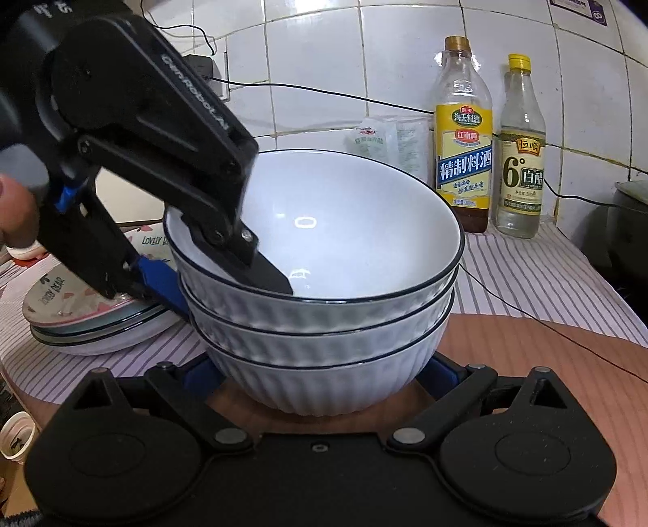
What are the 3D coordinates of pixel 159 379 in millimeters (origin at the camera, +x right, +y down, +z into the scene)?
(-48, 30, 78)

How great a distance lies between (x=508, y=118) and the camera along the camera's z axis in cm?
28.2

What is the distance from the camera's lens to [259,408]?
146 millimetres

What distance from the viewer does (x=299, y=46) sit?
352 millimetres

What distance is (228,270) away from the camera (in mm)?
111

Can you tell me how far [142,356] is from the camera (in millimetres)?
189

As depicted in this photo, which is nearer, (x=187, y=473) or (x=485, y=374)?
(x=187, y=473)

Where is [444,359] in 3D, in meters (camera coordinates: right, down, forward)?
(0.049, 0.031, 0.107)

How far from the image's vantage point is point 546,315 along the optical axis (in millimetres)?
187

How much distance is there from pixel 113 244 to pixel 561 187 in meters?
0.53

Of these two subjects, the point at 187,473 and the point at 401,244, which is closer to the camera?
the point at 187,473

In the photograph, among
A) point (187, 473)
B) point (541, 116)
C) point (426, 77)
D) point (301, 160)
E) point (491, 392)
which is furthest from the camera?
point (426, 77)

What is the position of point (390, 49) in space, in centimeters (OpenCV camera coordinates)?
(10.2, -32.5, 32.1)

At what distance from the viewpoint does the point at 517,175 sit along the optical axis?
29.7cm

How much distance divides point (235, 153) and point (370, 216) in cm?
9.0

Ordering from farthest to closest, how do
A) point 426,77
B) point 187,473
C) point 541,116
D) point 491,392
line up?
1. point 426,77
2. point 541,116
3. point 491,392
4. point 187,473

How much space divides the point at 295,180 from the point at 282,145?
33.9cm

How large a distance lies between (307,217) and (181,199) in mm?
83

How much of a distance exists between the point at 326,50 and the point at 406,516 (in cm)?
48.8

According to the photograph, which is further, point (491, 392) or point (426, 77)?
point (426, 77)

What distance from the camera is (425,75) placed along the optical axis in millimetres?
325

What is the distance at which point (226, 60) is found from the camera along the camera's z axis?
0.39 meters

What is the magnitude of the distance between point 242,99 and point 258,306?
1.562 ft
